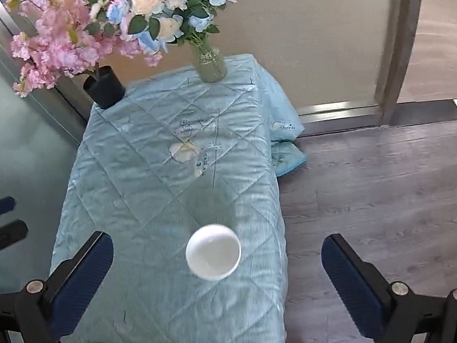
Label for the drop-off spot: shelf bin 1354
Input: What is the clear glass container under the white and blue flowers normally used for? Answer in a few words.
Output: Holding flowers
Input: Could a parallel gripper set to 2.7 inches close around the small white bowl located at [213, 257]? Answer in JSON.
Output: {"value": false}
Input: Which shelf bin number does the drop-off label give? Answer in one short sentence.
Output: The label gives shelf bin 1354.
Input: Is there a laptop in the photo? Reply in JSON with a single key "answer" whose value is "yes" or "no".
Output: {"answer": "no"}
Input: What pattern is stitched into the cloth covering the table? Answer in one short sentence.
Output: The cloth has a quilted pattern of crossing diagonal lines.
Input: Depth check: which is nearer the camera, the small white bowl located at [213, 257] or the light blue quilted cloth located at [142, 188]? Answer in JSON.
Output: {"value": "small white bowl"}
